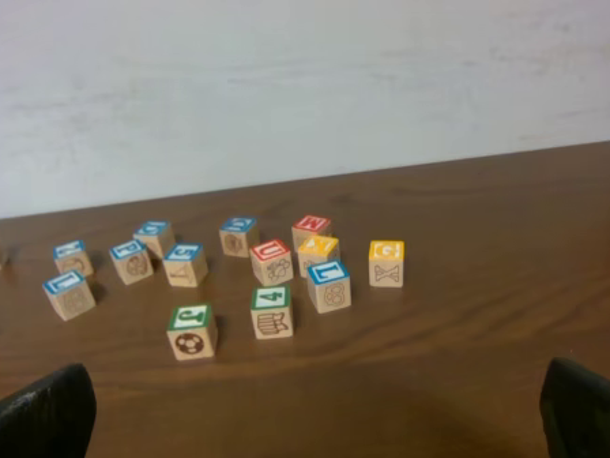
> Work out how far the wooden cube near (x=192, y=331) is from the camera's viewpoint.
Approximately 330 mm.
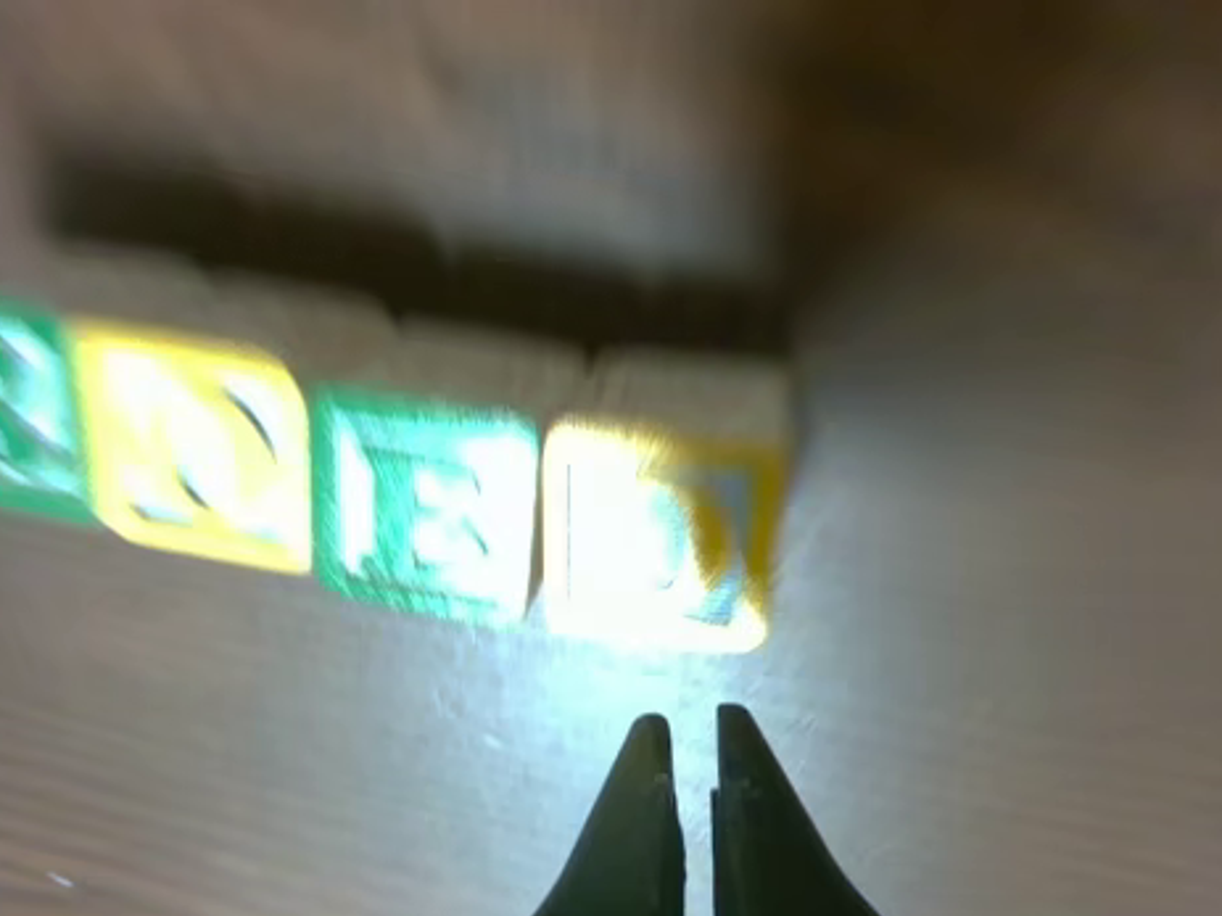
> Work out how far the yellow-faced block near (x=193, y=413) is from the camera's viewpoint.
Approximately 107 mm.
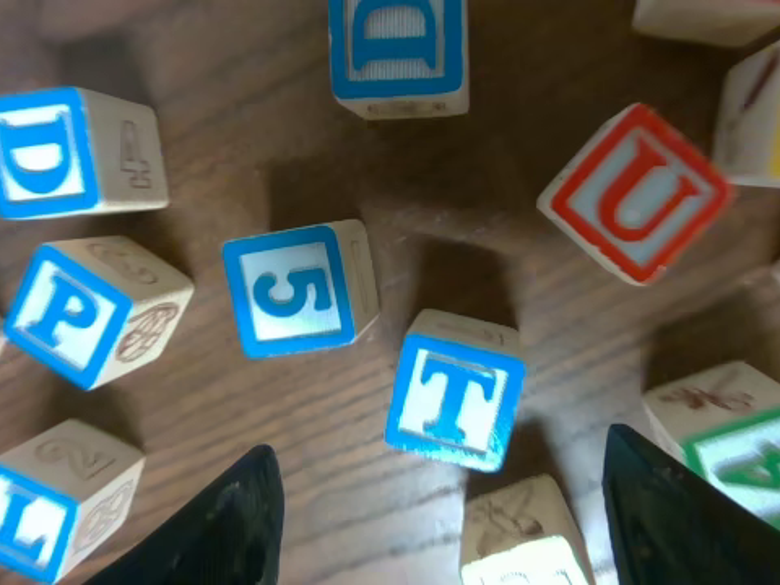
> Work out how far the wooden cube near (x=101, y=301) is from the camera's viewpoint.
Approximately 135 mm.
